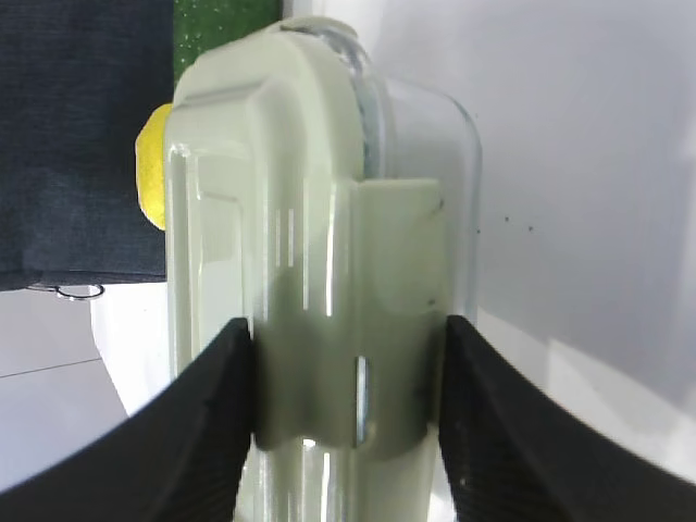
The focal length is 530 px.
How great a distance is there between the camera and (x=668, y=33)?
0.099 metres

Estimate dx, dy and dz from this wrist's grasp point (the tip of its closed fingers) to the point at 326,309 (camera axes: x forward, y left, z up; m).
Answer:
(-0.031, 0.003, 0.014)

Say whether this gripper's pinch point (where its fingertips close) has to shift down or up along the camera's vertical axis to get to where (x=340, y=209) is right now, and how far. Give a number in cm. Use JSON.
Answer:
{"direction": "up", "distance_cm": 3.1}

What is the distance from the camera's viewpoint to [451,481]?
0.105 m

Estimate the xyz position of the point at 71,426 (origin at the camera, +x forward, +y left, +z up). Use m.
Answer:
(1.220, 0.633, -0.421)

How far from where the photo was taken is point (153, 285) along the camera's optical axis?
45.6cm

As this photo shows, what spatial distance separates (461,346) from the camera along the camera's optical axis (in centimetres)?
10.1

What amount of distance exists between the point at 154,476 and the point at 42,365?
133.2 cm

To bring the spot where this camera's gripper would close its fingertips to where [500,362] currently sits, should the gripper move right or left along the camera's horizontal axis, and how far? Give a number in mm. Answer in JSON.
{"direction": "right", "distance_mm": 28}

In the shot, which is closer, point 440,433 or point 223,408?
point 223,408

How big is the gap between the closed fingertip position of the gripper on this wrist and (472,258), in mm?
45

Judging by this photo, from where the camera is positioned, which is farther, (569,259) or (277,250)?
(569,259)

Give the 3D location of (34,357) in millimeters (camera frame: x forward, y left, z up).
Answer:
(1177, 691, -254)

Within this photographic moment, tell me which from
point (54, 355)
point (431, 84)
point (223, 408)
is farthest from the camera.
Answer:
point (54, 355)

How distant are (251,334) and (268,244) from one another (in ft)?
0.074

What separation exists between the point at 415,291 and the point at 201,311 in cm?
7.2

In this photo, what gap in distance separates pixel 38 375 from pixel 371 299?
1.333m

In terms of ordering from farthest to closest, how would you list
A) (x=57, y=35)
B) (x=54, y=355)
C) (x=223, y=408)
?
(x=54, y=355)
(x=57, y=35)
(x=223, y=408)

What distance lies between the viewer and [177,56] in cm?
21.2

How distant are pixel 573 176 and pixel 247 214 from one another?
7.1 centimetres

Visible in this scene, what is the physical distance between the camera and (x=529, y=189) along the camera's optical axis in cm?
12.7

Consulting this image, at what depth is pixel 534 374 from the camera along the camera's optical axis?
5.16 inches

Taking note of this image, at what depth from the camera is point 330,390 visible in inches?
3.65

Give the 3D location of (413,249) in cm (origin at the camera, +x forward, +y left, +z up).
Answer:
(9.1, -1.1, -0.1)

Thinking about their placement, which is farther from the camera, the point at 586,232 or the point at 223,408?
the point at 586,232

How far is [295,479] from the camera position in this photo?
101mm

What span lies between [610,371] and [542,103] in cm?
6.1
